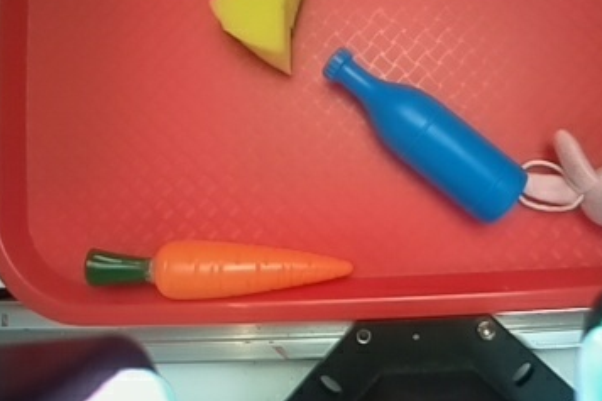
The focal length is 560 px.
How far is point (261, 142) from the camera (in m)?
0.281
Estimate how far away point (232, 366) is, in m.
0.274
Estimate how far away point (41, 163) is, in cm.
27.7
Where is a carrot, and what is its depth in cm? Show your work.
Position in the image: (186, 269)
Edge pixels: (85, 269), (350, 269)
Apparent size = 350 - 85 = 265 px
Physical size ≈ 12.2 cm
Depth = focal length * physical size / apparent size = 560 * 12.2 / 265 = 25.8 cm
